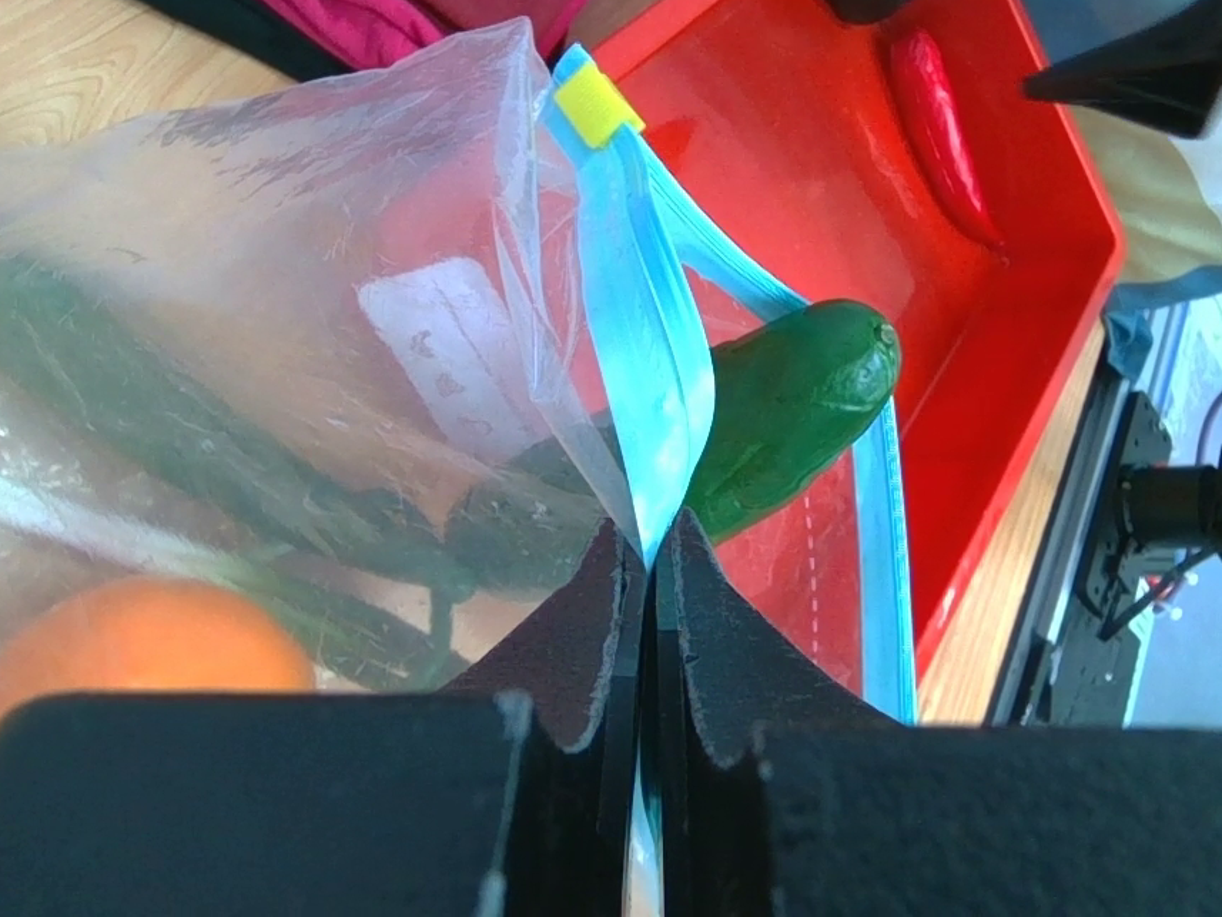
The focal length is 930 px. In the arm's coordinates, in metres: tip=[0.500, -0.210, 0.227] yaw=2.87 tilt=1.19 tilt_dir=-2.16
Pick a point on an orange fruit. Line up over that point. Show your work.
Orange fruit: at (137, 649)
Where the gripper would land: (272, 563)
Error right in the image ≈ -0.049 m
Error up in the image ≈ -0.024 m
Image right, in the arm's axes = (cos(yaw), sin(yaw)) = (cos(2.87), sin(2.87)) = (-0.963, 0.268)
Image up, in the arm's axes = (-sin(yaw), cos(yaw)) = (-0.268, -0.963)
Move = error right · image right + error up · image up = -0.049 · (-0.963, 0.268) + (-0.024) · (-0.268, -0.963) = (0.054, 0.010) m
New position = tip + move = (0.500, -0.210) + (0.054, 0.010) = (0.554, -0.200) m
Distance to move = √(0.054² + 0.010²) = 0.055 m
Already lined up (within 0.02 m)? 0.055 ≥ 0.02, so no
